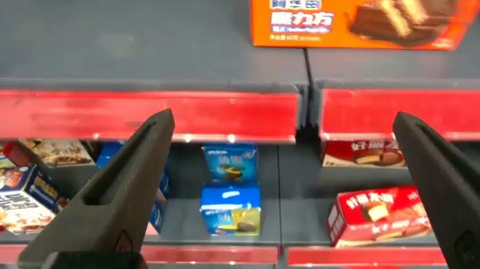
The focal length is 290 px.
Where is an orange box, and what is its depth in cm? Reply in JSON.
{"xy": [368, 10], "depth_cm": 22.6}
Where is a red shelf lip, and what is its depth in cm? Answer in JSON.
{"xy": [469, 114], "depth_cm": 23.1}
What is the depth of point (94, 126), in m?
0.237
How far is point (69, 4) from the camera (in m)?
0.305
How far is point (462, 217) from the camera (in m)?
0.080
